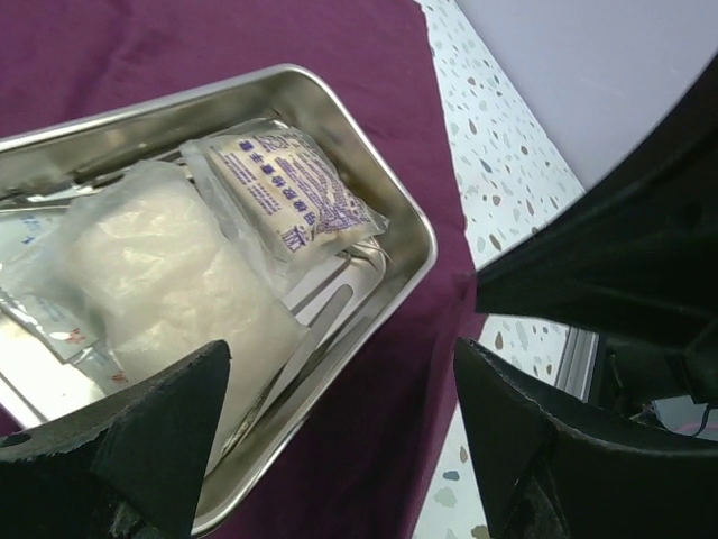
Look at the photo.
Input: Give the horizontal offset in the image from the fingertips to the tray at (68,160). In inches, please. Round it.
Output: Probably 5 inches left.
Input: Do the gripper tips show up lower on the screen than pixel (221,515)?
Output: Nope.
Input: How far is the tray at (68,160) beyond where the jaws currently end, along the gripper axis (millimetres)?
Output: About 83 millimetres, forward only.
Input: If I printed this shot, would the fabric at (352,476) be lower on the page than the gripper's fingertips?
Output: Yep.
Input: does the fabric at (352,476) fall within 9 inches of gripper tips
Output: Yep.
